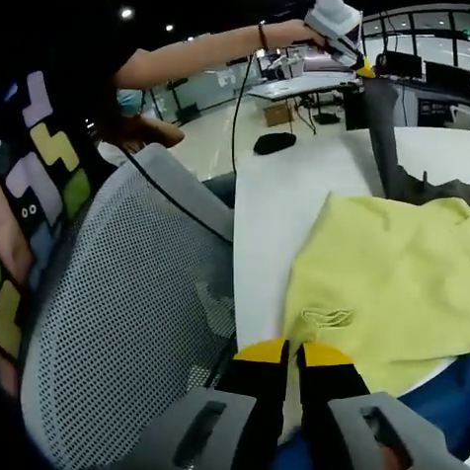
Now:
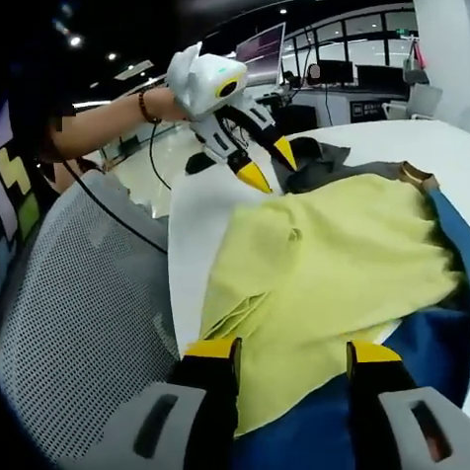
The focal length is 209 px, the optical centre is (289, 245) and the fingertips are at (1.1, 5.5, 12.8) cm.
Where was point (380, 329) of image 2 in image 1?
[438, 362]
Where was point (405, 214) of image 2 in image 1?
out of view
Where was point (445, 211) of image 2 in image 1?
out of view
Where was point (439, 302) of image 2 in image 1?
out of view
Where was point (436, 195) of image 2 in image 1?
out of view
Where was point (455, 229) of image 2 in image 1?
out of view
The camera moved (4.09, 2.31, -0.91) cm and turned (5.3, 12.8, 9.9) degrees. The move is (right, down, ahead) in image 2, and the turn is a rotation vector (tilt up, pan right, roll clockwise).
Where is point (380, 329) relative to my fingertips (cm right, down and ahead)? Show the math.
Match in image 1: (438, 362)
Lens distortion: too large to triangulate
Depth ≈ 14.3 cm
Right of the camera ≈ 7.1 cm
Down from the camera ≈ 6.5 cm
Offset = (right, down, depth) − fingertips = (7.1, 6.5, 14.3) − (1.1, 5.5, 12.8) = (6.0, 1.0, 1.5) cm
Would closing now pinch that exact spot? no
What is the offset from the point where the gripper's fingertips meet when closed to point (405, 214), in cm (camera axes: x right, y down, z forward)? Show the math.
Match in image 1: out of view, so can't triangulate
Depth ≈ 23.1 cm
Right of the camera ≈ 14.5 cm
Down from the camera ≈ -3.9 cm
Offset = (right, down, depth) − fingertips = (14.5, -3.9, 23.1) − (1.1, 5.5, 12.8) = (13.4, -9.4, 10.3) cm
Would closing now pinch that exact spot? no
